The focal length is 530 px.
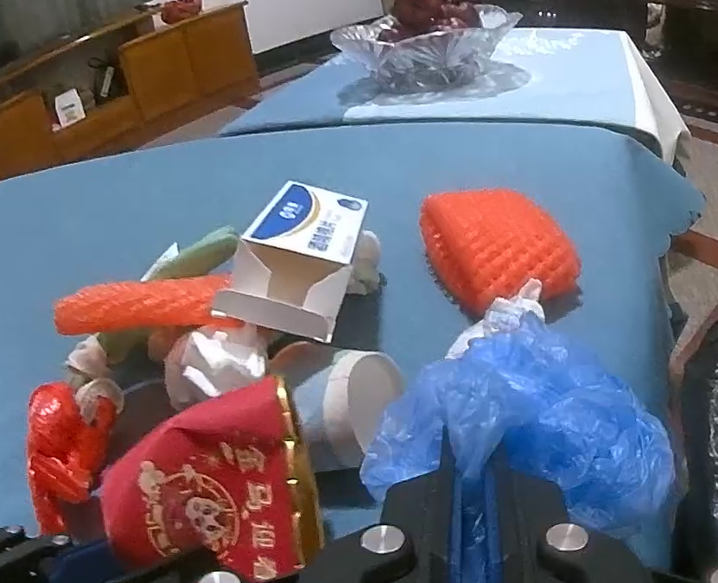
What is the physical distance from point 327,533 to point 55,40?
3.200m

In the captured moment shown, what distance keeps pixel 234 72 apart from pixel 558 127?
2955 mm

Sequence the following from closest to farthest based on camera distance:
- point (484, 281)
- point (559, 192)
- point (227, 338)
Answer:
point (227, 338) → point (484, 281) → point (559, 192)

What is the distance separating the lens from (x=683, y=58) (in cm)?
183.0

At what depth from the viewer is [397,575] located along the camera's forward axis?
74 mm

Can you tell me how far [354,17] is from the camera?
3753 mm

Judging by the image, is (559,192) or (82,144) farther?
(82,144)

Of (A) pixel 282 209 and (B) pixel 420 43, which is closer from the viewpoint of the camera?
(A) pixel 282 209

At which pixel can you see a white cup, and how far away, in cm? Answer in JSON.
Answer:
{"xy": [359, 393], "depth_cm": 21.8}

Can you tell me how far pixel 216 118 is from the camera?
2821 millimetres

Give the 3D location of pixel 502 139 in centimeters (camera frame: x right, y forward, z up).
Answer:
(13.8, 49.8, 15.2)

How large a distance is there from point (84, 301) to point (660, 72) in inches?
89.59

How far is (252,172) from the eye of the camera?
558 millimetres

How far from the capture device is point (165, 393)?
0.307m

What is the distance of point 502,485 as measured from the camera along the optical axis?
93mm

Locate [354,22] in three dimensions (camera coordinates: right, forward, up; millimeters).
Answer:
(-116, 3785, 2085)

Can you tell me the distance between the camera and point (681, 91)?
68.21 inches

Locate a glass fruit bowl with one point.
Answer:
[423, 43]

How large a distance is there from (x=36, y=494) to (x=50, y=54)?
9.688ft
